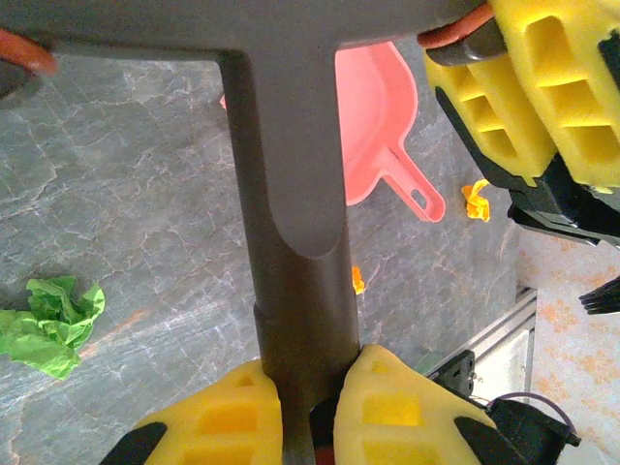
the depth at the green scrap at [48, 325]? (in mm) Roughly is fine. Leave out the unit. 192
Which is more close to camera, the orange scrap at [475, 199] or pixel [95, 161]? pixel [95, 161]
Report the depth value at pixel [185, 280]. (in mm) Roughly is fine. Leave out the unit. 251
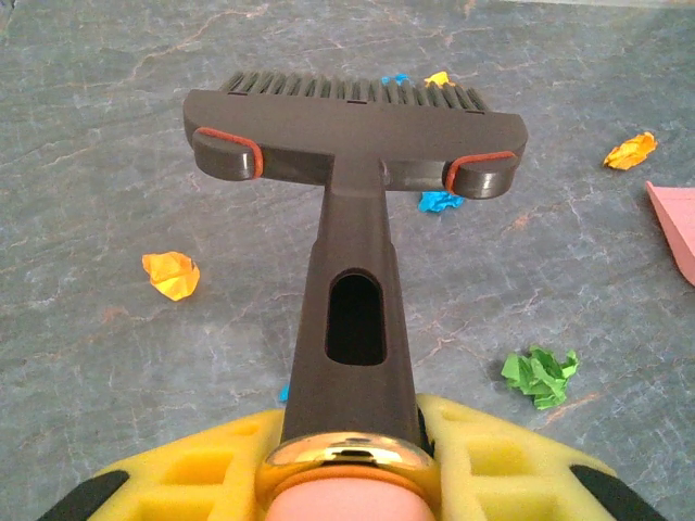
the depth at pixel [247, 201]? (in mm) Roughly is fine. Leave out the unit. 404
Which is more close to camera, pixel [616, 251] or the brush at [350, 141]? brush at [350, 141]
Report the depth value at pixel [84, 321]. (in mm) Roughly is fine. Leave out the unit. 344
